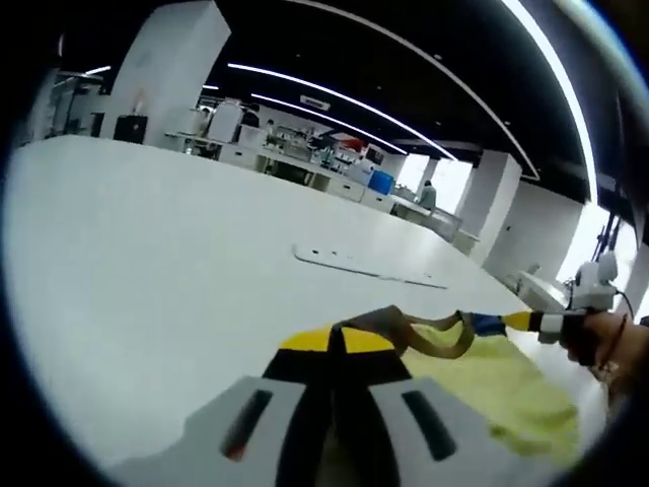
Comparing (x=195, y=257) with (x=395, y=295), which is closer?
(x=195, y=257)

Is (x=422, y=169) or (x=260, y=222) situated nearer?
(x=260, y=222)

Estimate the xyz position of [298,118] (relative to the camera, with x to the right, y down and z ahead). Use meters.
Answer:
(-1.009, -3.483, 5.359)

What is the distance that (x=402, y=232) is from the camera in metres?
0.689

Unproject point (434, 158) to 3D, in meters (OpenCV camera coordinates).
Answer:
(2.870, -2.334, 5.344)

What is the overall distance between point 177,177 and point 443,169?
607.0cm

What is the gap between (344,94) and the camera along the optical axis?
3911mm

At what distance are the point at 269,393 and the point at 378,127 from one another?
21.266ft

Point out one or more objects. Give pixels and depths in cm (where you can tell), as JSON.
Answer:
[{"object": "yellow garment", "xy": [496, 390]}, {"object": "long flat pale strip", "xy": [365, 267], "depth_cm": 32.6}, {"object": "white table", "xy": [152, 254], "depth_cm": 15.8}]

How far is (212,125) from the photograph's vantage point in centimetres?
164.6

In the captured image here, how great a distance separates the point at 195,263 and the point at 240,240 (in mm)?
84

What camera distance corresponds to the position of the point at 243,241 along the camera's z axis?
0.263 m

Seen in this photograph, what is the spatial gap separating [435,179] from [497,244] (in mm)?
2505

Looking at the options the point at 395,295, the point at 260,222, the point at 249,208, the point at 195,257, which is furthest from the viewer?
the point at 249,208

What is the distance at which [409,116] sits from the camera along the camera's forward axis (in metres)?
4.050

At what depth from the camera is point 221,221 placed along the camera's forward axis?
0.946 ft

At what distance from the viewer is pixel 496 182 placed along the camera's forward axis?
302.9 cm

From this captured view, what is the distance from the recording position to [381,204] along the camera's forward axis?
2374 mm
